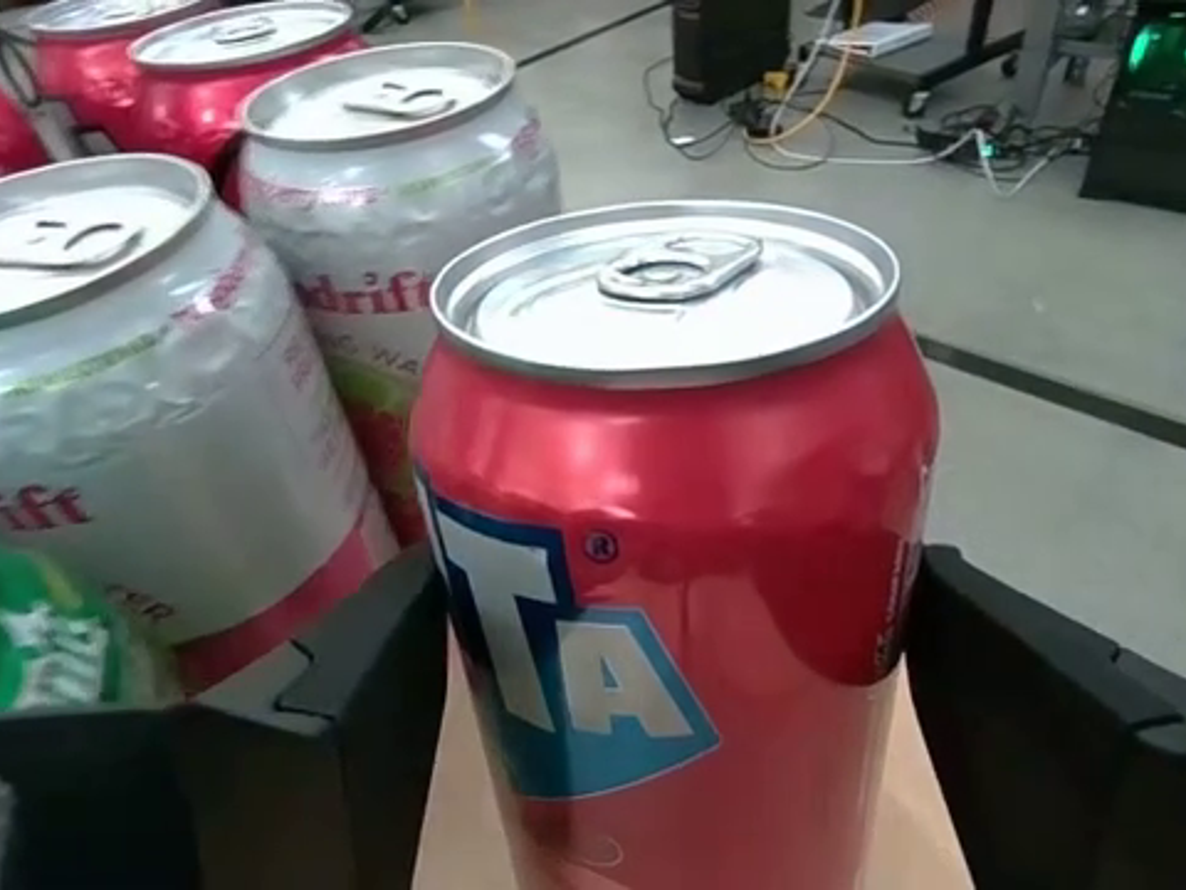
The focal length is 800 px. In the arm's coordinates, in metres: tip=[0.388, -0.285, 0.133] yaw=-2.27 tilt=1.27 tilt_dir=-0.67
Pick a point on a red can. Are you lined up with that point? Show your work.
Red can: at (673, 535)
Going straight down, the gripper lands at: (685, 586)
Gap right in the image ~ -0.002 m
Gap up in the image ~ -0.019 m (measured in the arm's xy plane; from this camera angle, the point appears above the landing spot)
Image right, in the arm's axes = (cos(yaw), sin(yaw)) = (cos(-2.27), sin(-2.27)) = (-0.644, -0.765)
Image up, in the arm's axes = (-sin(yaw), cos(yaw)) = (0.765, -0.644)
Move = gap right * image right + gap up * image up = -0.002 * (-0.644, -0.765) + (-0.019) * (0.765, -0.644) = (-0.013, 0.014) m
Target = tip + move = (0.388, -0.285) + (-0.013, 0.014) = (0.375, -0.271) m
Distance to move = sqrt((-0.013)**2 + 0.014**2) = 0.019 m
Lined up (within 0.02 m)? 0.019 < 0.02, so yes
